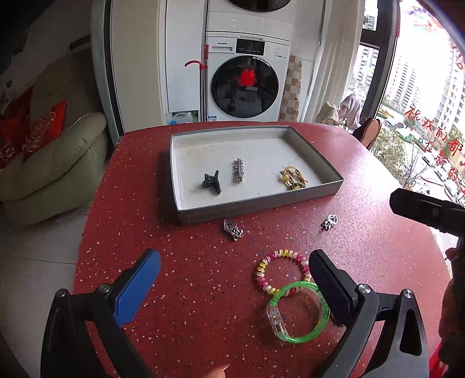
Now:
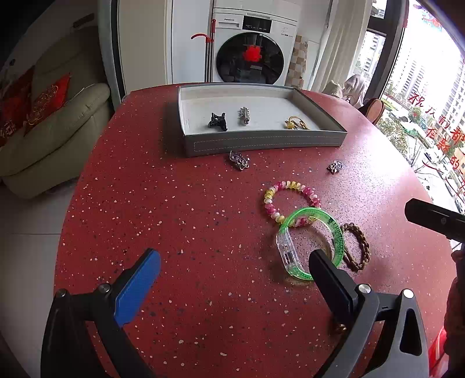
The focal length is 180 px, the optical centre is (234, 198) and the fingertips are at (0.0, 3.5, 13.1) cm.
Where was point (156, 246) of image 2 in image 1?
[162, 317]
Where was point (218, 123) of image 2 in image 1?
[212, 184]
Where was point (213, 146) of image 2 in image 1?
[207, 216]
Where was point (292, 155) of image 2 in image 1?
[286, 215]
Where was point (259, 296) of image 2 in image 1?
[252, 356]
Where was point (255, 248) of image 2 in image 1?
[248, 318]
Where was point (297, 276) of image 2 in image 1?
[285, 340]
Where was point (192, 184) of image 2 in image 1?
[190, 257]
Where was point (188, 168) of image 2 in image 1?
[184, 239]
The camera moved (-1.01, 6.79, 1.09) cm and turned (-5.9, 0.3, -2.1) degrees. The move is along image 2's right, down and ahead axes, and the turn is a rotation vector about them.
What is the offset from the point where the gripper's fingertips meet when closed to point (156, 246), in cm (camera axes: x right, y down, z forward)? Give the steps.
Same point in image 1: (162, 317)
Lens distortion: too large to triangulate
Estimated depth ≈ 16.2 cm
Right of the camera ≈ -7.7 cm
Down from the camera ≈ 4.7 cm
Offset = (right, down, depth) - fingertips = (-7.7, 4.7, 16.2) - (0.0, 3.5, 13.1) = (-7.7, 1.2, 3.1) cm
If I closed now, would that point be between the fingertips? no
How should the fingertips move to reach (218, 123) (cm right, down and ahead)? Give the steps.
Same point in image 1: (212, 184)
Lens distortion: too large to triangulate
Estimated depth ≈ 27.4 cm
Right of the camera ≈ -2.6 cm
Down from the camera ≈ -12.4 cm
Offset = (right, down, depth) - fingertips = (-2.6, -12.4, 27.4) - (0.0, 3.5, 13.1) = (-2.6, -15.9, 14.3) cm
If I closed now, would that point be between the fingertips? no
